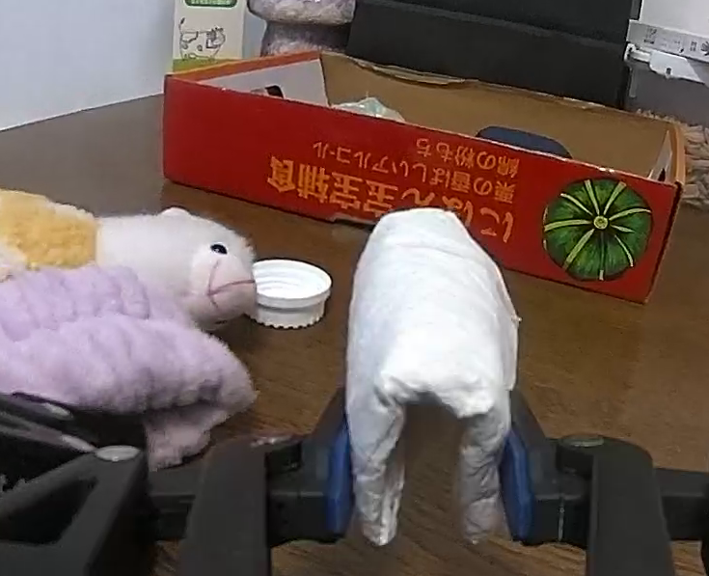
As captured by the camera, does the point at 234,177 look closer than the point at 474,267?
No

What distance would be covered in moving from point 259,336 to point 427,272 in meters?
0.182

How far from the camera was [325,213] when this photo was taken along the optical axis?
17.22 inches

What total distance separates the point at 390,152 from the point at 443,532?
0.800 feet

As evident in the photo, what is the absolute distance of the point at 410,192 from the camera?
408 millimetres

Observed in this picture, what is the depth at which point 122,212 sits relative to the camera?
42.2 centimetres

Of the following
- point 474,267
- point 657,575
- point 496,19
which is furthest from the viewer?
point 496,19

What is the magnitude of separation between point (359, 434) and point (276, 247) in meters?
0.293

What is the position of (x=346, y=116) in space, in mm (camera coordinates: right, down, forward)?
(-5, -98, 404)

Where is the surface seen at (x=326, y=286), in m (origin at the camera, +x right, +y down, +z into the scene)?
(-0.013, -0.001, 0.324)

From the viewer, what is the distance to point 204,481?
86mm

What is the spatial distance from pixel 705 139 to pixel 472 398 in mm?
536

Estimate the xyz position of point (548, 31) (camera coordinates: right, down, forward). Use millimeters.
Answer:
(161, -216, 562)

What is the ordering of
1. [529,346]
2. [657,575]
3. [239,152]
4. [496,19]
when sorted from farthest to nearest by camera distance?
[496,19] > [239,152] > [529,346] > [657,575]

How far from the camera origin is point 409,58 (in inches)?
24.82

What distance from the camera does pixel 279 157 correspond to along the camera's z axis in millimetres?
434

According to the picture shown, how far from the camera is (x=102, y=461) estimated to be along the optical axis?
8.9cm

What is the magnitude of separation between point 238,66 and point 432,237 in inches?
16.36

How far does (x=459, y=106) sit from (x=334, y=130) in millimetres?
228

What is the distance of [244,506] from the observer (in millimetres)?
81

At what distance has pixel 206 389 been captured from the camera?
0.217 meters

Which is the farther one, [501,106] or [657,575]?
[501,106]

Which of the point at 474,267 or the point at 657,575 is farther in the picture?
the point at 474,267
